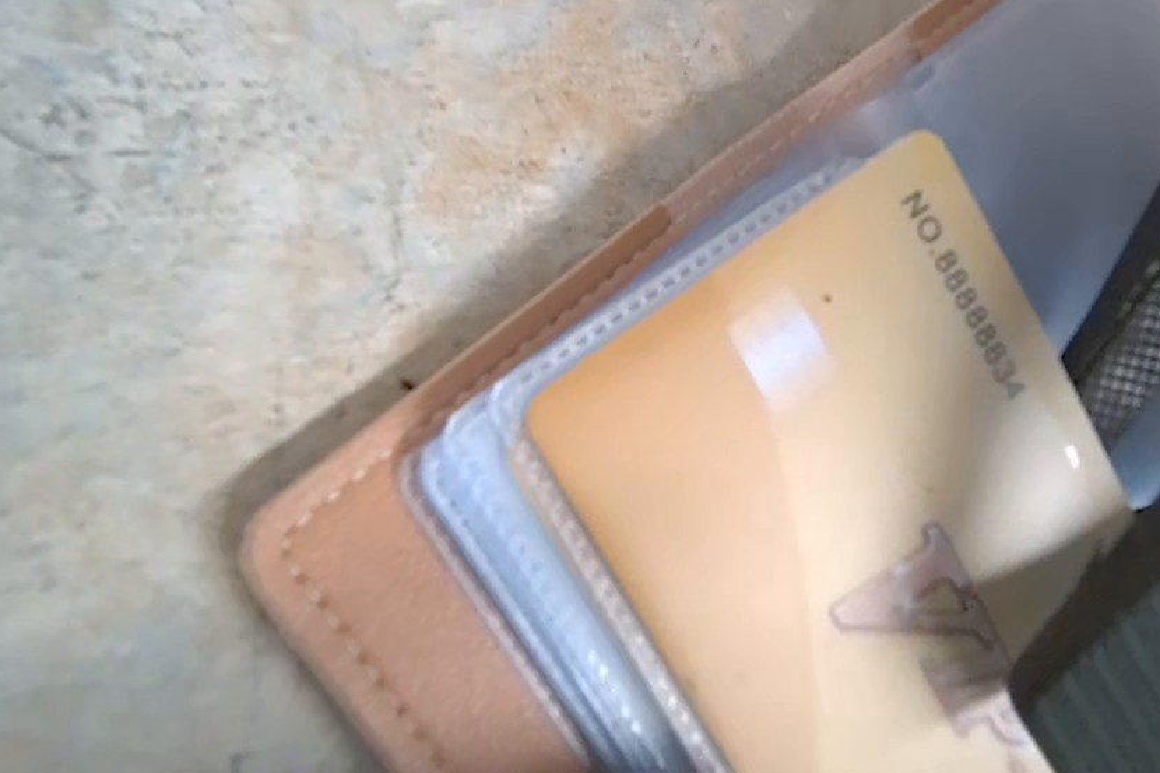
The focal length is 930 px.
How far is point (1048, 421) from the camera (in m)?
0.108
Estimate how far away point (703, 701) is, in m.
0.095
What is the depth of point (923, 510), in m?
0.102
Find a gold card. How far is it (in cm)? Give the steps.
Pixel: (823, 457)
Edges: (707, 728), (1118, 482)
Size in pixels = √((1118 − 707)² + (728 − 482)²) = 479 px
Actual size ≈ 5.4 cm
Distance from the camera = focal length × actual size / size in pixels = 930 × 5.4 / 479 = 10.5 cm
